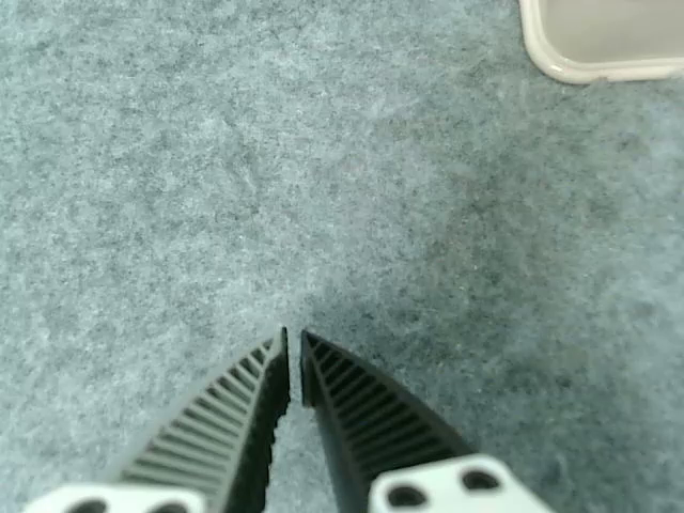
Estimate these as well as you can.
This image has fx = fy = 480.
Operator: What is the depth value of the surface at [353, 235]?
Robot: It's roughly 15.1 centimetres from the lens.
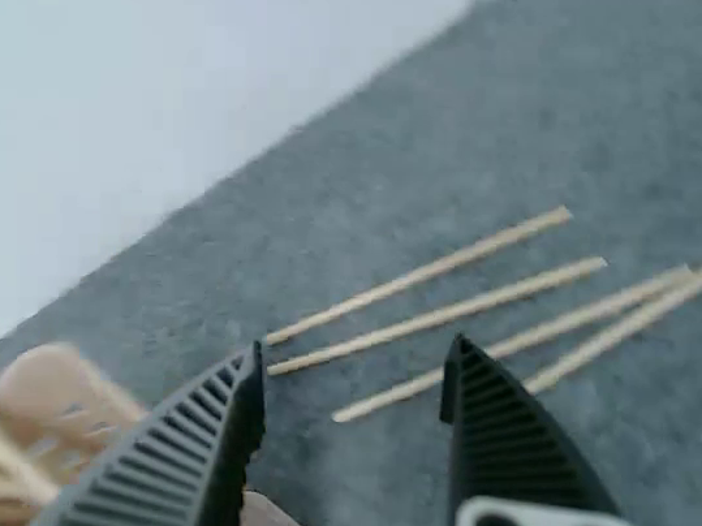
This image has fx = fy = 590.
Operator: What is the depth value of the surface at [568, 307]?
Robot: It's roughly 31.4 centimetres from the lens.
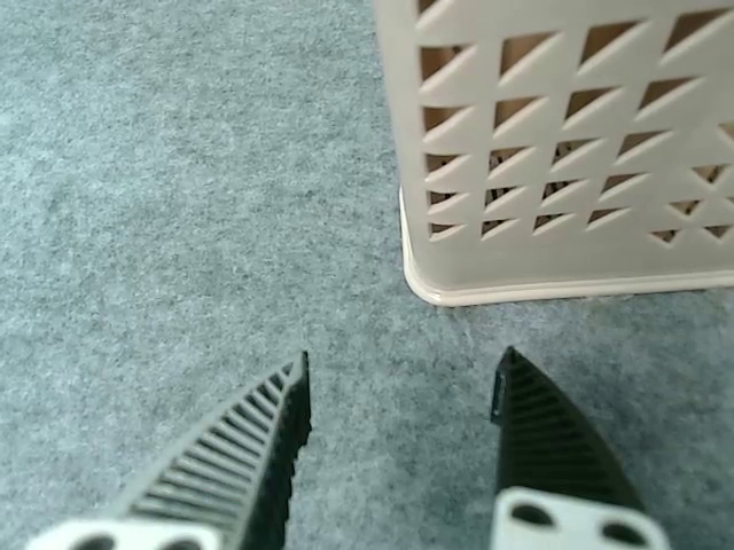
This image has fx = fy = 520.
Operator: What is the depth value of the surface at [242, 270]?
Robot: It's roughly 21.3 centimetres from the lens.
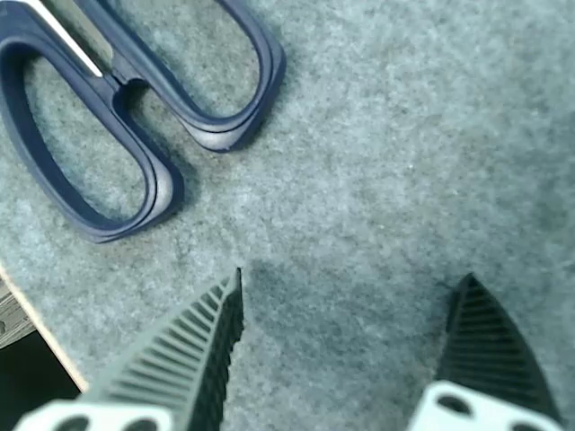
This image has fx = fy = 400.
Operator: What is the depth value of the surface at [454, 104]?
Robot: It's roughly 10.7 centimetres from the lens.
